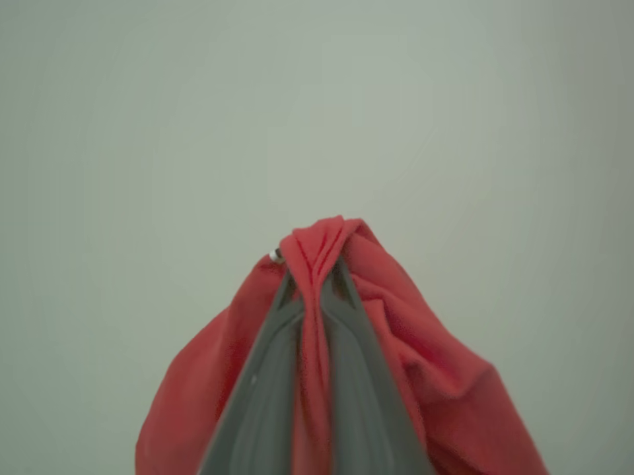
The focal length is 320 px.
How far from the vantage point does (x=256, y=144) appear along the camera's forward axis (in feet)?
1.53

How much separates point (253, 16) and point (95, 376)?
54.4 cm

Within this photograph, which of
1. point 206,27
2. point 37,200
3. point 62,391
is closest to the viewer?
point 62,391

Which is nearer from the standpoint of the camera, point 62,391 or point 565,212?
point 62,391

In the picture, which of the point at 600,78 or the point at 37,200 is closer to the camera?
the point at 37,200

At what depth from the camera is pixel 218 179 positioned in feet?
1.47

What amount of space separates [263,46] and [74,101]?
0.911ft

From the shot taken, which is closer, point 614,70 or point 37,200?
point 37,200

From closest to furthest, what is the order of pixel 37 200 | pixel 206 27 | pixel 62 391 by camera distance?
1. pixel 62 391
2. pixel 37 200
3. pixel 206 27

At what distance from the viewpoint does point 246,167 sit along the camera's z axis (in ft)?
1.50

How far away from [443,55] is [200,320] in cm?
52.8

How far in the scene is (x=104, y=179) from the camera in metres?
0.43

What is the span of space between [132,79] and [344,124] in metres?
0.31

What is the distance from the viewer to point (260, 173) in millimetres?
456

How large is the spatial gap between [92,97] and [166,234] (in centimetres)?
23.1

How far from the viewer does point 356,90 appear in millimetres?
490

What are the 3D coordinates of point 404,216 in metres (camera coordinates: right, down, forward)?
(0.125, -0.030, 0.462)

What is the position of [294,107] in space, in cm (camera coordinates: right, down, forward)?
(-3.2, -19.1, 48.1)

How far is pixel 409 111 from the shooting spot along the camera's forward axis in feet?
1.60

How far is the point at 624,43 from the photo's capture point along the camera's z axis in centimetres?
53.9

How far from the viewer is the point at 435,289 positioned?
458mm

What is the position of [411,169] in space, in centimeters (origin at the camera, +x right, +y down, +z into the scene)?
(13.7, -9.9, 47.4)

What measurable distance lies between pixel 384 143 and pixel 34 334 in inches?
20.37
